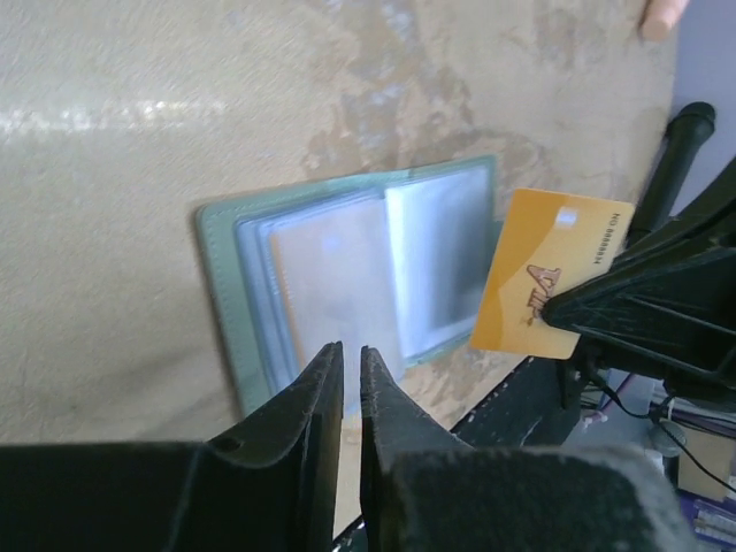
Is the orange-gold card at pixel column 550, row 270 nearer to the camera than the pale card at pixel column 328, row 281, or the other way round? Format: JSON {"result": "pale card"}
Is the spot at pixel column 204, row 142 nearer to the camera than the spot at pixel column 645, row 234, or the other way round? Format: JSON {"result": "spot at pixel column 204, row 142"}
Is the spot at pixel column 316, row 393 nearer to the camera than the spot at pixel column 216, row 102, or the other way round? Format: JSON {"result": "spot at pixel column 316, row 393"}
Is the spot at pixel column 307, row 324 nearer to the camera than the spot at pixel column 477, row 113, or the other way round? Format: JSON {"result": "spot at pixel column 307, row 324"}
Please report the distance between the lens and the spot at pixel column 538, row 60. Give it in cm. Round it. Format: JSON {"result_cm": 30}
How far apart are the pale card at pixel column 328, row 281 and the orange-gold card at pixel column 550, row 270 in real space, point to point in cm? Round it. Format: JSON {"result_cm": 11}
I'm wondering how far the spot at pixel column 316, row 393 is from the spot at pixel column 645, row 234. Give it in cm. Round it. Format: JSON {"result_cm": 52}
